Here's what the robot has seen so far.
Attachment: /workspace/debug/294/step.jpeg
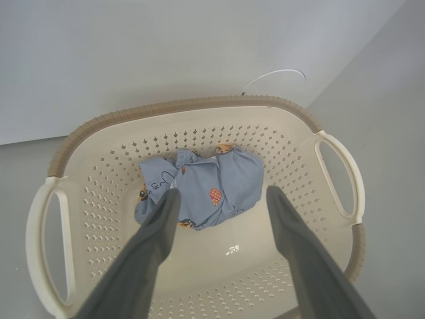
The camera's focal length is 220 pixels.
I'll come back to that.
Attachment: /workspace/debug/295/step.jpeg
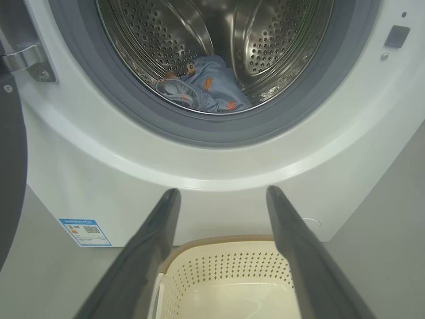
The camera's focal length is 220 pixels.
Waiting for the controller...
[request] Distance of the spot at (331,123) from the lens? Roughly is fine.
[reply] 0.28 metres.
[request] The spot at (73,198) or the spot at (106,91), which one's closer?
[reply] The spot at (106,91).
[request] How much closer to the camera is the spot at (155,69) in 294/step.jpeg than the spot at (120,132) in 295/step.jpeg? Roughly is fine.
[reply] 0.06 metres.
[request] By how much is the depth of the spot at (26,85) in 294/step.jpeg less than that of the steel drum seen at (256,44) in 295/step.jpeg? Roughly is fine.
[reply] 0.29 metres.
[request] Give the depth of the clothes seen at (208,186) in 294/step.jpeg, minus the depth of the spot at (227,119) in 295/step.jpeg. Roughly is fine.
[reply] -0.05 metres.
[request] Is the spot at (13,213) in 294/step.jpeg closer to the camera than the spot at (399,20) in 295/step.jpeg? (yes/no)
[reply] No.
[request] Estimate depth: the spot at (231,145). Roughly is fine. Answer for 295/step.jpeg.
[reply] 0.31 metres.
